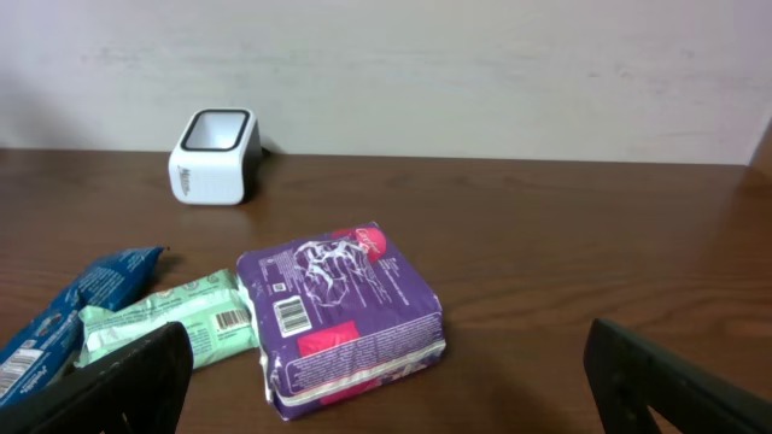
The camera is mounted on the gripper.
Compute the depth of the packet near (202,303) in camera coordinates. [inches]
11.4 inches.

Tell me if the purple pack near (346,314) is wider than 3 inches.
Yes.

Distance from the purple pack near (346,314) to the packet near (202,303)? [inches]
4.6 inches.

